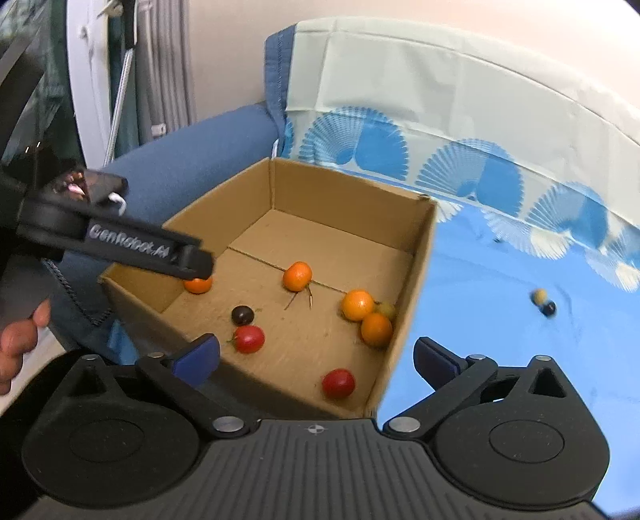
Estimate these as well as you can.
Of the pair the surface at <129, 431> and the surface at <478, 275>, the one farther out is the surface at <478, 275>.
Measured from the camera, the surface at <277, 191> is 51.1 centimeters away.
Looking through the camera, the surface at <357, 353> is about 32.5 centimeters away.
